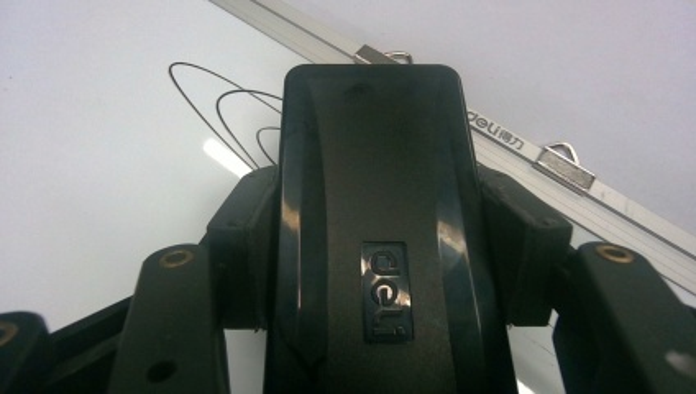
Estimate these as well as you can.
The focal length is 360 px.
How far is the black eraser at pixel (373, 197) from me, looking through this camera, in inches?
about 3.3 inches
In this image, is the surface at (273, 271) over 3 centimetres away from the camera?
yes
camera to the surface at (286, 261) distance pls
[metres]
about 0.079 metres
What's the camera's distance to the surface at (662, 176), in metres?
about 0.129 metres
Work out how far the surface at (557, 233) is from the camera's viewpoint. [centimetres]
about 6.9 centimetres
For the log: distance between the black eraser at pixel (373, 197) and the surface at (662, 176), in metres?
about 0.118 metres
